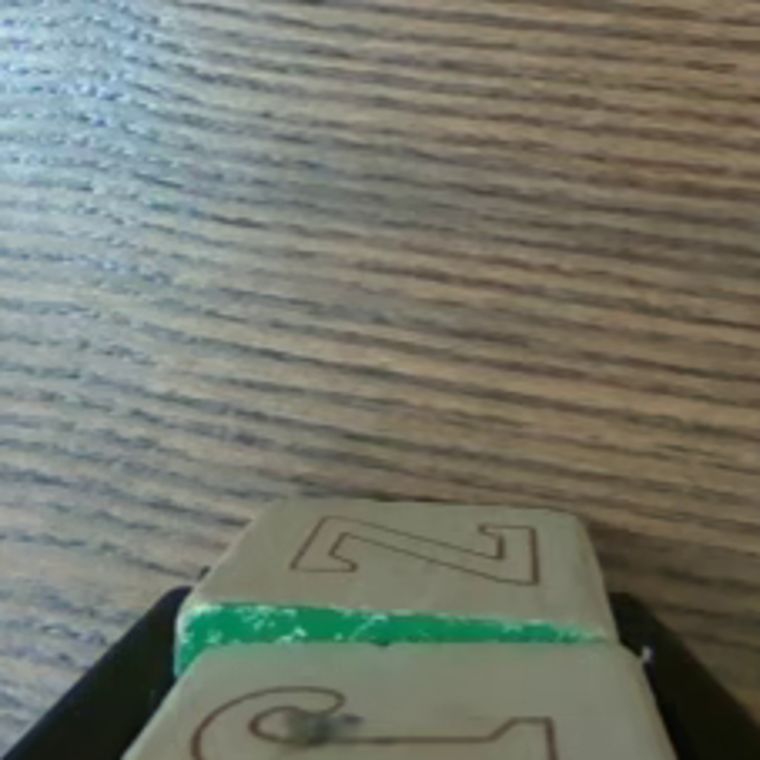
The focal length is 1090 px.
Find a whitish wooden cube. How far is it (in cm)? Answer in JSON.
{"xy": [403, 748], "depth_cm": 6.0}
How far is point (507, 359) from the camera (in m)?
0.10
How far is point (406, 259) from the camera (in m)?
0.11
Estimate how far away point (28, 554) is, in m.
0.11
